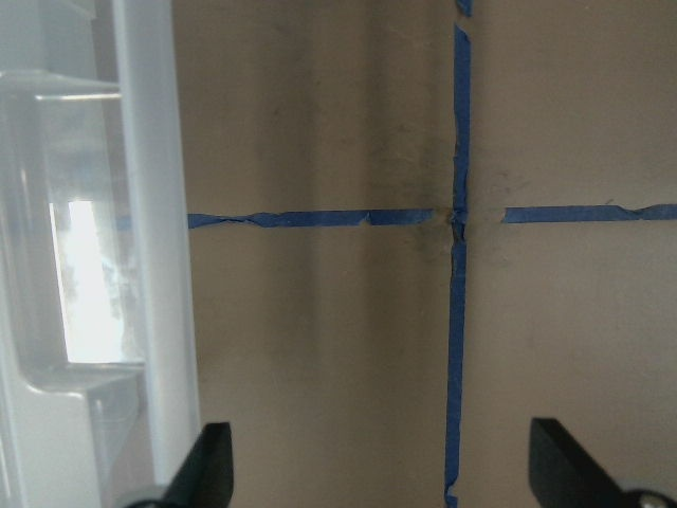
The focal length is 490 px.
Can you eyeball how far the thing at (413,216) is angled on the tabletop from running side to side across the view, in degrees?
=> 1
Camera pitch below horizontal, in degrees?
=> 78
